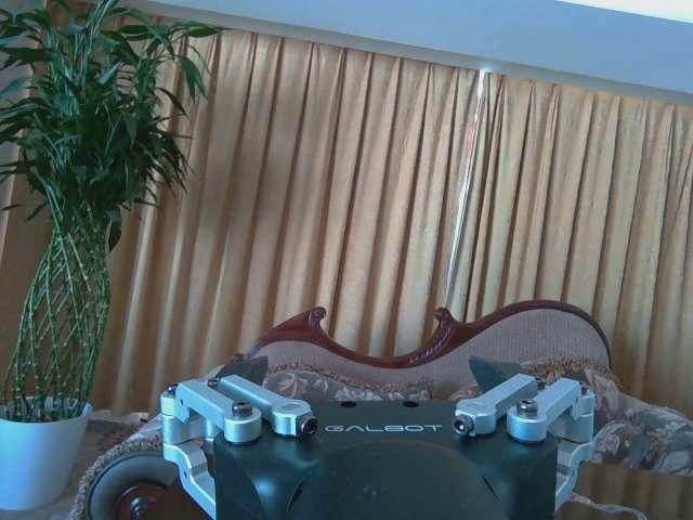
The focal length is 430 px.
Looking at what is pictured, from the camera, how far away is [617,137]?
2565 mm

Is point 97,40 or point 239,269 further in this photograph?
point 239,269

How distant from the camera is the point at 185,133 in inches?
94.86

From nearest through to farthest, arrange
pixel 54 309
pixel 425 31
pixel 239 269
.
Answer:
1. pixel 54 309
2. pixel 425 31
3. pixel 239 269

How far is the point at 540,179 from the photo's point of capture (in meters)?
2.549

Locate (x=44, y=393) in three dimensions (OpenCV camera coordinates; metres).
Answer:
(-1.225, 0.518, 1.714)

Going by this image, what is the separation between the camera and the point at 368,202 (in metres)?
2.465

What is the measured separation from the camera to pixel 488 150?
2514mm

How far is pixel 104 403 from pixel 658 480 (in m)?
2.583

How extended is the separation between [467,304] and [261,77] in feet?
5.832

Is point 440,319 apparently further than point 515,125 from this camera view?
No

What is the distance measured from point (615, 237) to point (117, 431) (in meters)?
3.095

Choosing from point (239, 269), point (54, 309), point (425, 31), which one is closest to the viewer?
point (54, 309)

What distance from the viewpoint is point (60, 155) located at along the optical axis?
161.9 cm

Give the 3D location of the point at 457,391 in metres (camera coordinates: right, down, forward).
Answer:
(0.463, 0.532, 1.799)

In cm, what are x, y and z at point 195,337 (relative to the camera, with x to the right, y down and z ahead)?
(-87.5, 41.3, 245.0)

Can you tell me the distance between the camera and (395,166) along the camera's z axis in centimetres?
248.4

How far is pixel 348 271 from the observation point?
2461 millimetres

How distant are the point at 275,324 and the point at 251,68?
1478 mm

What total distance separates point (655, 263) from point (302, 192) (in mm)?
2153

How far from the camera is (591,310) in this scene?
8.231ft

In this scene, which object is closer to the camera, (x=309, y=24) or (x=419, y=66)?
(x=309, y=24)

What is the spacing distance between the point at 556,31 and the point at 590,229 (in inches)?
46.38
